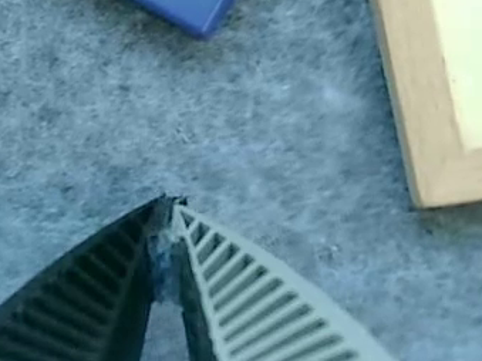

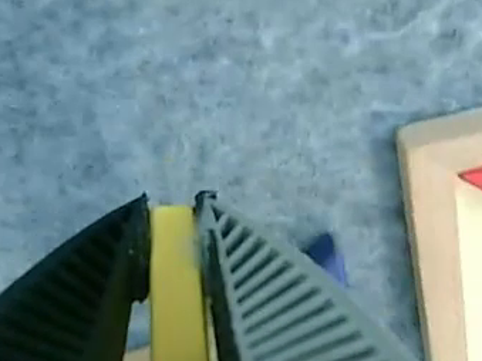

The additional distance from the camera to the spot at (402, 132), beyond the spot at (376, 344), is 2 inches.
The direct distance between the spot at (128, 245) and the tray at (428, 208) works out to 3 inches.
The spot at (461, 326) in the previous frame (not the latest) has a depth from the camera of 5 inches.
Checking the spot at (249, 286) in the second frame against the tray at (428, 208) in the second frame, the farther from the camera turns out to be the tray at (428, 208) in the second frame.
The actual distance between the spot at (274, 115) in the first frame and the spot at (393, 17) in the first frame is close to 1 inch.
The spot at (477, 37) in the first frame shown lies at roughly 5 inches from the camera.
